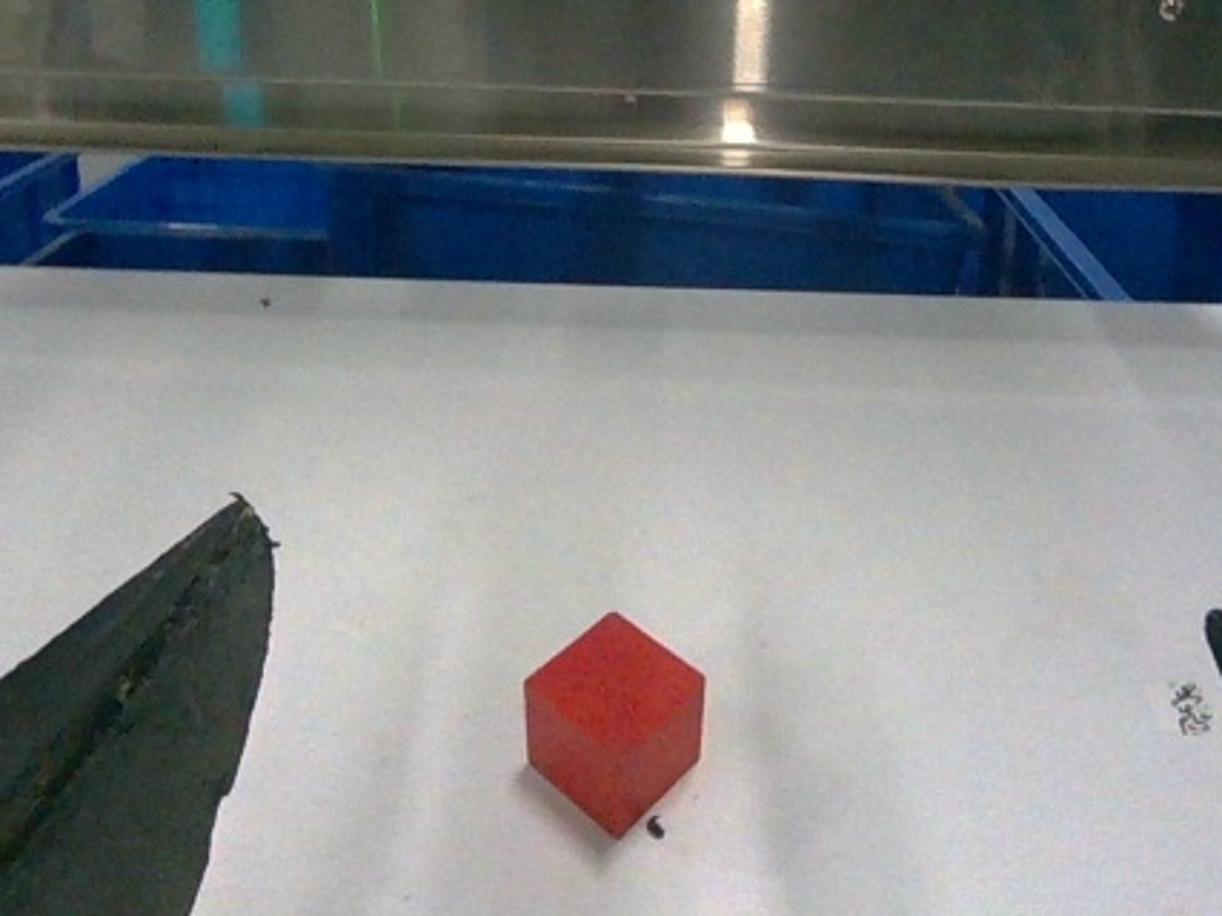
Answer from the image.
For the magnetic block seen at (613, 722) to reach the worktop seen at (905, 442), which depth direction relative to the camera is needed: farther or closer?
farther
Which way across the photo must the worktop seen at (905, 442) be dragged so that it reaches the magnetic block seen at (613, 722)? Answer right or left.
left
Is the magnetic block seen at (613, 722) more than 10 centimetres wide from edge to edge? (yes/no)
no
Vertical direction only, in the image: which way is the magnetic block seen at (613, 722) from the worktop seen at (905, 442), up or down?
down
